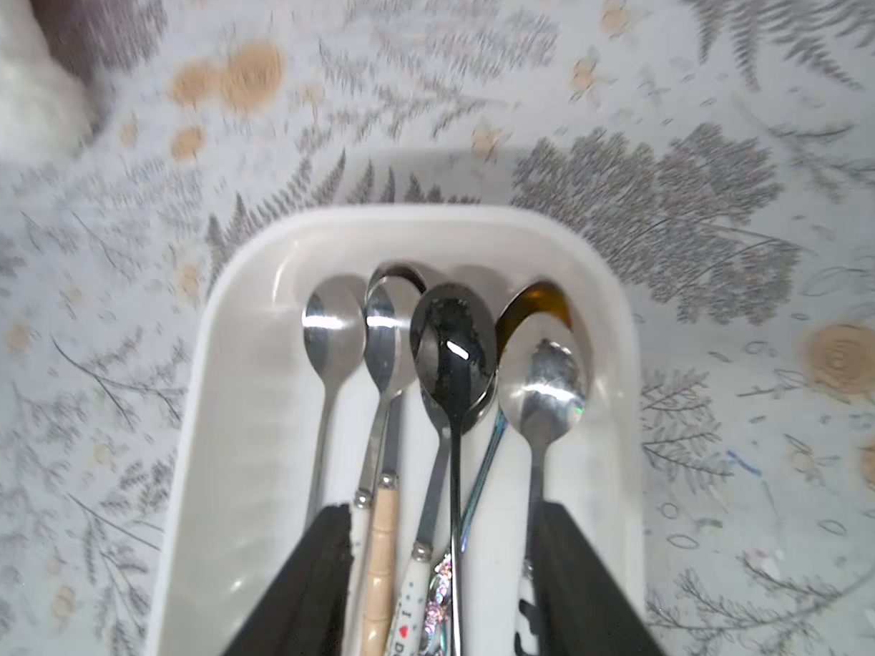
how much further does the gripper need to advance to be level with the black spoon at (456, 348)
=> 10.3 centimeters
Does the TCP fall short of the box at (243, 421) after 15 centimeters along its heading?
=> no
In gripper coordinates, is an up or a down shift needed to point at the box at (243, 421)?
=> down
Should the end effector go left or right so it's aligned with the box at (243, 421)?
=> left
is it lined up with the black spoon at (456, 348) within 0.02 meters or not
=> no
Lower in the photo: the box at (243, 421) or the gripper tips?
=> the gripper tips
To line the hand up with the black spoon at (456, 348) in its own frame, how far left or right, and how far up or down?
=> right: 0.5 centimeters, then down: 3.5 centimeters
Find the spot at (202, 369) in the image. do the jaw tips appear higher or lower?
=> lower
